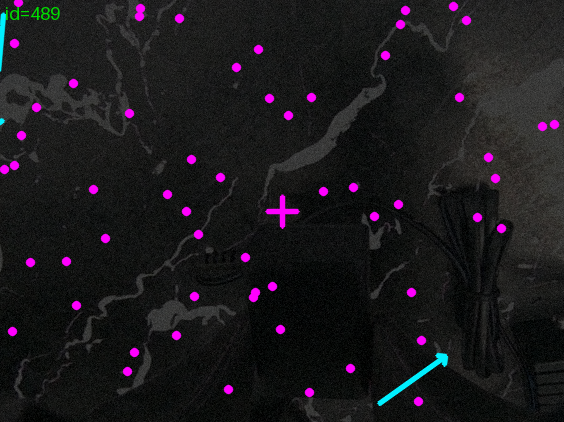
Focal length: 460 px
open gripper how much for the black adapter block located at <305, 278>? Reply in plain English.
The real width of the black adapter block located at <305, 278> is roughly 0.033 m.
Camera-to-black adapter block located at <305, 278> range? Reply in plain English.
From the lens, the black adapter block located at <305, 278> is about 0.122 m away.
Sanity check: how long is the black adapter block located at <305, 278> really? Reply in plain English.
The physical length of the black adapter block located at <305, 278> comes to roughly 0.052 m.
